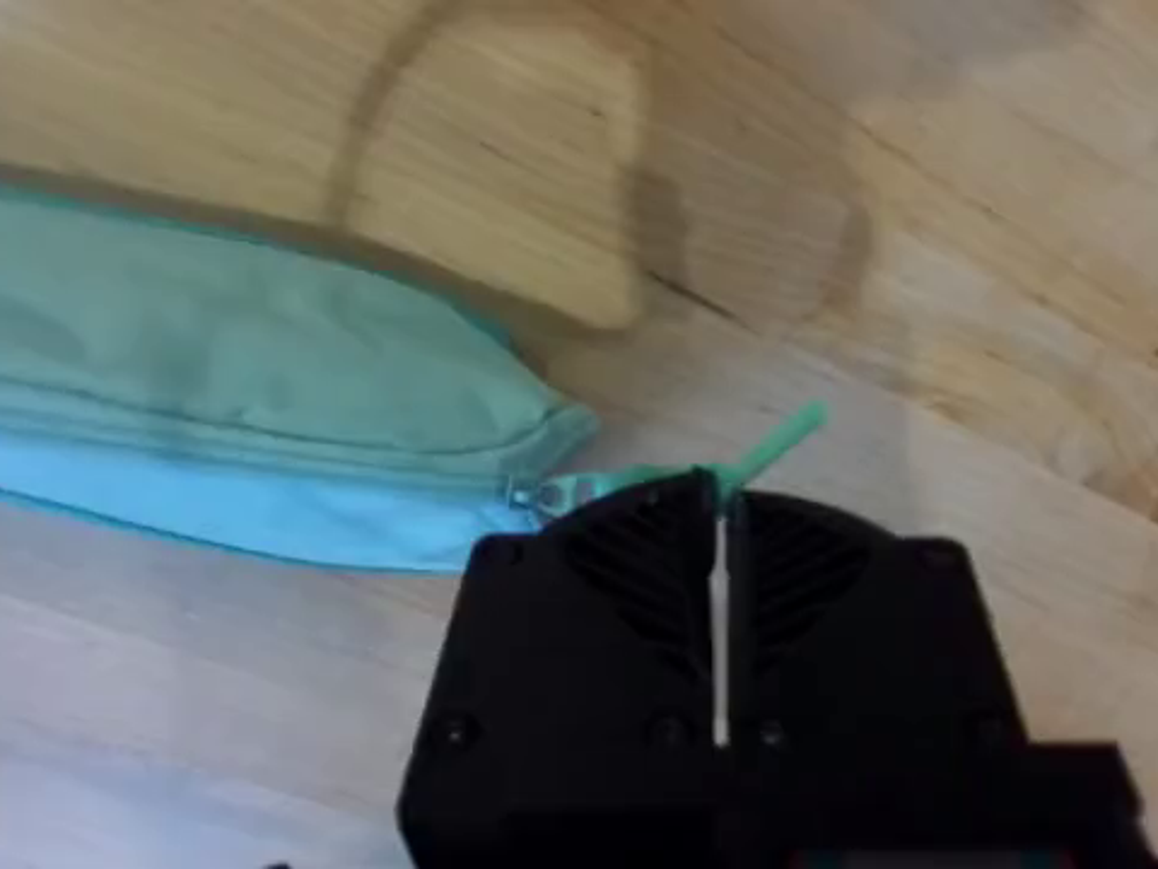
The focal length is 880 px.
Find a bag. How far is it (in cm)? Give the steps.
Location: (196, 385)
Opposite edges: (245, 549), (308, 257)
Span in the image = √((308 - 245)² + (549 - 257)²) = 299 px
Physical span ≈ 8.4 cm
Depth = focal length × physical span / span in the image = 880 × 8.4 / 299 = 24.7 cm
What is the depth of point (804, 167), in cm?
25.3
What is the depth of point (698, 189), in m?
0.252
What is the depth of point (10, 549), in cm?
26.8
